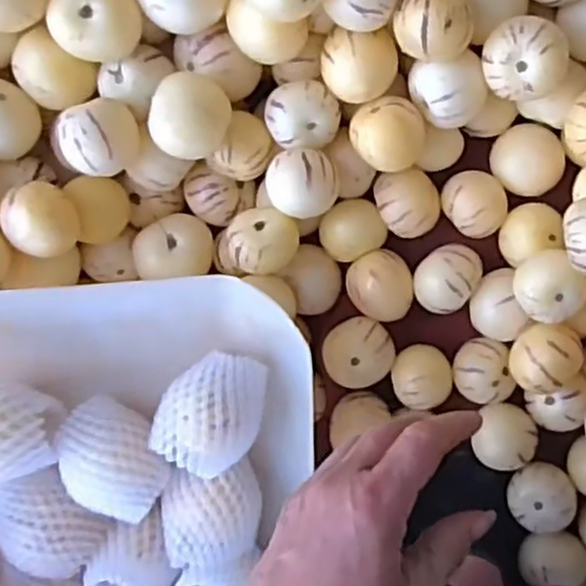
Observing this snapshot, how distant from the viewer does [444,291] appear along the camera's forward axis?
1.646 feet

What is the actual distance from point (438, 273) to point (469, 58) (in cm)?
14.6

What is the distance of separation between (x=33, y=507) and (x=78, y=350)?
0.104 metres

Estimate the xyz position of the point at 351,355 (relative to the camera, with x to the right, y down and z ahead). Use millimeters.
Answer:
(43, 43, 512)

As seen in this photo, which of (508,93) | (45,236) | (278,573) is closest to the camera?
(278,573)

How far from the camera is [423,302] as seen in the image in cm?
51.7

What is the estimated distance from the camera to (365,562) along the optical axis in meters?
0.293

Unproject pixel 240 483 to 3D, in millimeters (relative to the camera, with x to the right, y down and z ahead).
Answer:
(-33, 128, 505)

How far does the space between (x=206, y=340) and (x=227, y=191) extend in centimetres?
10.6

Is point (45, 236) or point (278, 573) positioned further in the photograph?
point (45, 236)

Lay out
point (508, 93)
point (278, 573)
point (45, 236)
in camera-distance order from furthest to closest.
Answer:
point (45, 236) > point (508, 93) > point (278, 573)

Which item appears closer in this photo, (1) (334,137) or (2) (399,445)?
(2) (399,445)

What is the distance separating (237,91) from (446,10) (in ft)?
0.503

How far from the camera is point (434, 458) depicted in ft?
1.043

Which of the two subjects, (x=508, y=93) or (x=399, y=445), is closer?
(x=399, y=445)

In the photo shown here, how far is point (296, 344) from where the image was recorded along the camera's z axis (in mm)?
465

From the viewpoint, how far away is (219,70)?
482 millimetres

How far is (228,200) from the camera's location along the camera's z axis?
0.527m

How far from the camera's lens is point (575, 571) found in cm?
52.0

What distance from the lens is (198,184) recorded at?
533 mm

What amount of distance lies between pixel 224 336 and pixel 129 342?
0.066 metres

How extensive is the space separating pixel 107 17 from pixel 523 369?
0.345 m

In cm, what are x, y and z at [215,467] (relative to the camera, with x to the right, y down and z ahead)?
(-4.6, 10.9, 47.1)
